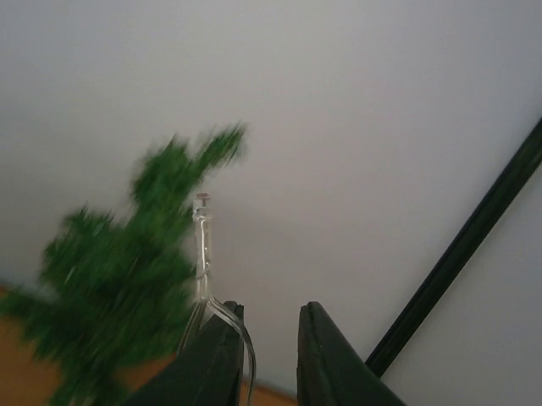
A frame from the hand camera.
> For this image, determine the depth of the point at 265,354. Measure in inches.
27.1
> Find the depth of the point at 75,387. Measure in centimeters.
29.6
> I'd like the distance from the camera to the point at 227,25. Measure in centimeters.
50.7
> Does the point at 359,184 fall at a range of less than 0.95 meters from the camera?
Yes
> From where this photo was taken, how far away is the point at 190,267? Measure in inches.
13.8
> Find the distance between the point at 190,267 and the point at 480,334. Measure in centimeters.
46.4
